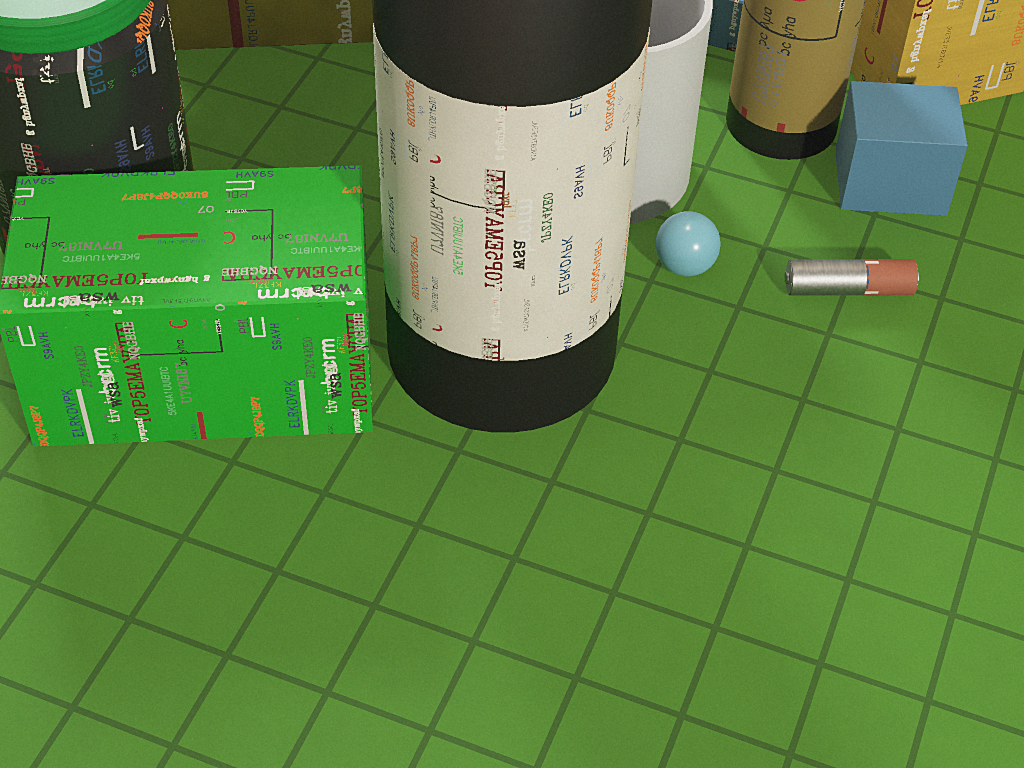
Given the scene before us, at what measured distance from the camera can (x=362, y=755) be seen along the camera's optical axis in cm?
55.4

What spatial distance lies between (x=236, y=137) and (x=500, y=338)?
0.667ft

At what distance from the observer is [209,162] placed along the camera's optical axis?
2.414ft

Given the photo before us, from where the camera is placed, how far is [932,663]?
1.910 feet

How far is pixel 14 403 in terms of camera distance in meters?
0.646

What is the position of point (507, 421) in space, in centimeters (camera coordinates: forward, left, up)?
(63.8, 0.2, -1.4)

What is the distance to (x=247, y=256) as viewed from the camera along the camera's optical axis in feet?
1.965

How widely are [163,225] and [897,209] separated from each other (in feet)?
1.001

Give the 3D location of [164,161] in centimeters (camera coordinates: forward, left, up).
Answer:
(65.3, 13.0, 8.3)

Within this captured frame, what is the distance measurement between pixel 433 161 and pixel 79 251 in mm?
135

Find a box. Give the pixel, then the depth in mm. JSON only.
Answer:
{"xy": [188, 305], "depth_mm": 584}

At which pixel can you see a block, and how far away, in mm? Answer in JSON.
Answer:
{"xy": [900, 148], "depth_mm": 699}

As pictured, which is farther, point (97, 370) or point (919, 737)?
point (97, 370)

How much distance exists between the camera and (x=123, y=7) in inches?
23.52

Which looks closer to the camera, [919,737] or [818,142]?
[919,737]

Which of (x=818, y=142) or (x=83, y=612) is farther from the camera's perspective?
(x=818, y=142)

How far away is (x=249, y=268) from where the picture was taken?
1.953 ft

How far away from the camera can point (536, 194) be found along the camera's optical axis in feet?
1.818

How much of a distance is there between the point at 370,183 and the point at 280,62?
0.090m
